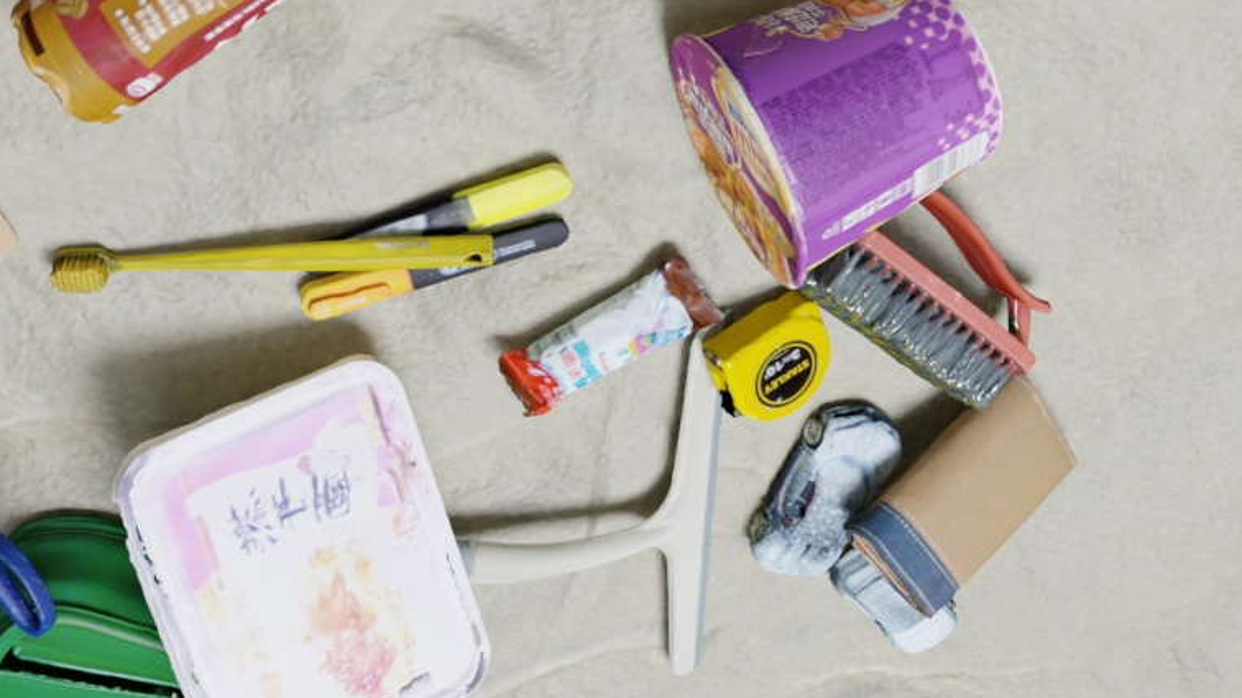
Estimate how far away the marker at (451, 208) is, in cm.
65.8
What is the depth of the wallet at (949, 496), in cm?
75.8
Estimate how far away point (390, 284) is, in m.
0.66
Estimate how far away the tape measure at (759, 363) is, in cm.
71.2
